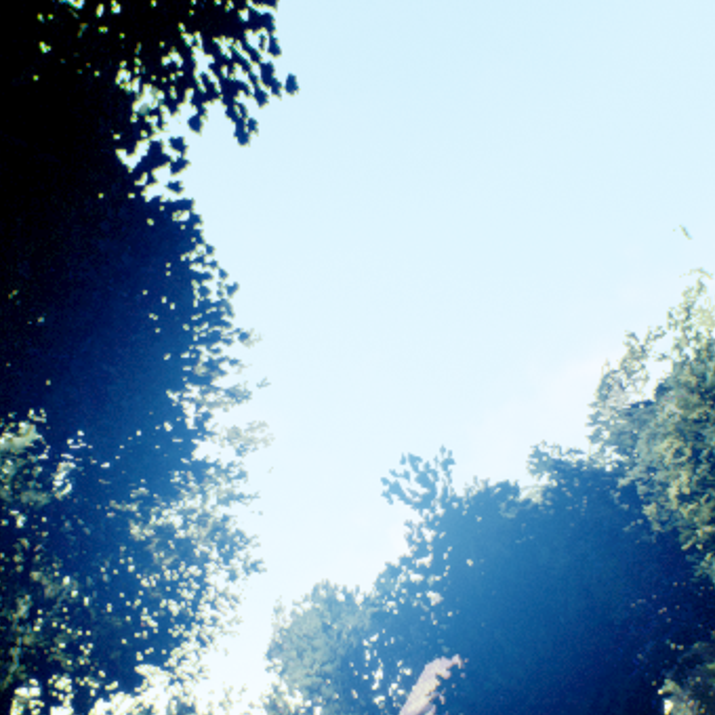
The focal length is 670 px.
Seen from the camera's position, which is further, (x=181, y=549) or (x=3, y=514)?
(x=181, y=549)

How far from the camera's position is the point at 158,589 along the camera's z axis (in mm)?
28234

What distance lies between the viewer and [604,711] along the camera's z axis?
7.76 metres

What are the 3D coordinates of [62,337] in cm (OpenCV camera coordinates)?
(-543, -29, 1281)

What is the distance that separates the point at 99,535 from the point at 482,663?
29.7ft

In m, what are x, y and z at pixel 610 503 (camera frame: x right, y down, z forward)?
(28.28, 16.43, 72.42)

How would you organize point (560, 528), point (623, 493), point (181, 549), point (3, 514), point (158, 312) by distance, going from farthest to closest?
1. point (623, 493)
2. point (181, 549)
3. point (3, 514)
4. point (158, 312)
5. point (560, 528)

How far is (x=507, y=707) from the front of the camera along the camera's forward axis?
8.26 meters

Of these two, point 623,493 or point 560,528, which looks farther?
point 623,493

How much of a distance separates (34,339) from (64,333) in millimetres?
668

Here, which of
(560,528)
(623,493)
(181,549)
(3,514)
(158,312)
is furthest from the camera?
(623,493)

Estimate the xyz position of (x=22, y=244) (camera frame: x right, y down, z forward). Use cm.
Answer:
(-539, -173, 1143)

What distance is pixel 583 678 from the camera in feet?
28.2

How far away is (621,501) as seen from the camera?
7247 cm

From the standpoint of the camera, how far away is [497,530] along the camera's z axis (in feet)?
33.0

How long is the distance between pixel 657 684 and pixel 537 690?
166 centimetres

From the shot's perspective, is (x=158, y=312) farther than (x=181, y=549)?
No

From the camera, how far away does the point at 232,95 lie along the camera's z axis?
30.2 feet

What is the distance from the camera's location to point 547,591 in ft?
32.1

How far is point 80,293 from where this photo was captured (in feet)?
41.6

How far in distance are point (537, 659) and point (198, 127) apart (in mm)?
8296

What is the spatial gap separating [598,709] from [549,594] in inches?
71.5

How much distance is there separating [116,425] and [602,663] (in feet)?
27.0
